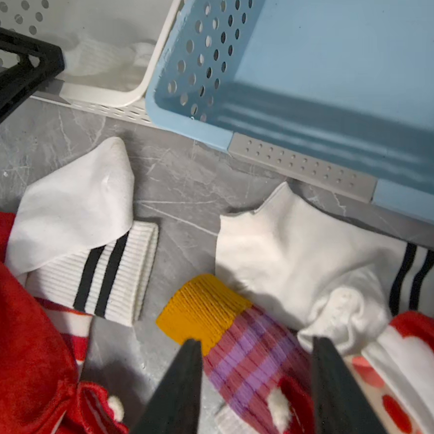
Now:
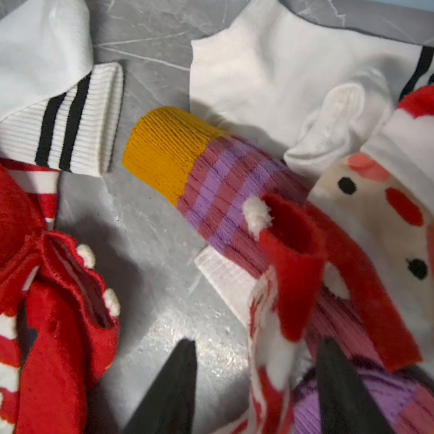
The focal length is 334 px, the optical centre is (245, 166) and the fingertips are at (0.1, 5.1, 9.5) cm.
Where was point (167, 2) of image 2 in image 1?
[199, 173]
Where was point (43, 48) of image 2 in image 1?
[89, 201]
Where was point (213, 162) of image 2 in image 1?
[238, 337]
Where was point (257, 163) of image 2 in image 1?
[275, 342]
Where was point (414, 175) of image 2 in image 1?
[405, 388]
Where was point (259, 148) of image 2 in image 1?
[275, 320]
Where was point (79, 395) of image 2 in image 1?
out of view
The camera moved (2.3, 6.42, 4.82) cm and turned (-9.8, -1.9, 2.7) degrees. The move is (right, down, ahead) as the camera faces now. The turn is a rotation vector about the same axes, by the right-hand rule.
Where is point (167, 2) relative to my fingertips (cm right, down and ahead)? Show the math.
Match in image 1: (199, 173)
Lens distortion: small, but non-square pixels can throw off triangulation
Depth ≈ 22.6 cm
Right of the camera ≈ -5.4 cm
Down from the camera ≈ -10.4 cm
Offset = (right, down, depth) - fingertips = (-5.4, -10.4, 22.6) - (0.1, 5.1, 9.5) = (-5.5, -15.5, 13.1) cm
Would closing now pinch that exact spot? no
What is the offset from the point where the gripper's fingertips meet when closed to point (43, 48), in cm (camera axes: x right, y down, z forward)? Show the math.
Match in image 1: (89, 201)
Lens distortion: small, but non-square pixels can throw off triangulation
Depth ≈ 23.3 cm
Right of the camera ≈ -14.3 cm
Down from the camera ≈ -7.7 cm
Offset = (right, down, depth) - fingertips = (-14.3, -7.7, 23.3) - (0.1, 5.1, 9.5) = (-14.4, -12.8, 13.8) cm
Would closing now pinch that exact spot? no
